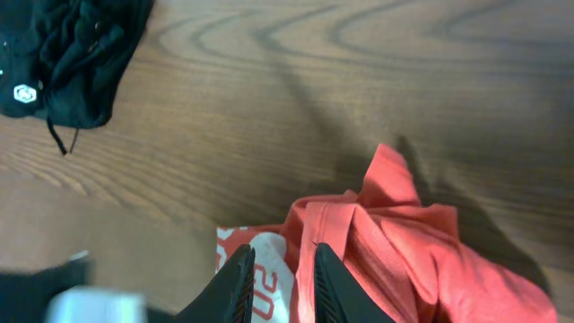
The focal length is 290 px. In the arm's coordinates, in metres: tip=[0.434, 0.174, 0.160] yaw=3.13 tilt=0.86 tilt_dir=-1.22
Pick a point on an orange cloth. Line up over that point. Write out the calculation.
Orange cloth: at (427, 279)
Going straight down, the gripper lands at: (362, 268)
Offset right in the image ≈ 0.046 m
Offset up in the image ≈ -0.006 m
Image right, in the arm's axes = (cos(yaw), sin(yaw)) = (cos(3.13), sin(3.13)) = (-1.000, 0.012)
Image up, in the arm's axes = (-sin(yaw), cos(yaw)) = (-0.012, -1.000)
Move = offset right × image right + offset up × image up = 0.046 × (-1.000, 0.012) + (-0.006) × (-0.012, -1.000) = (-0.046, 0.007) m
New position = tip + move = (0.434, 0.174) + (-0.046, 0.007) = (0.388, 0.181) m
Distance to move = √((-0.046)² + 0.007²) = 0.047 m
Already lined up (within 0.02 m)? 0.047 ≥ 0.02, so no
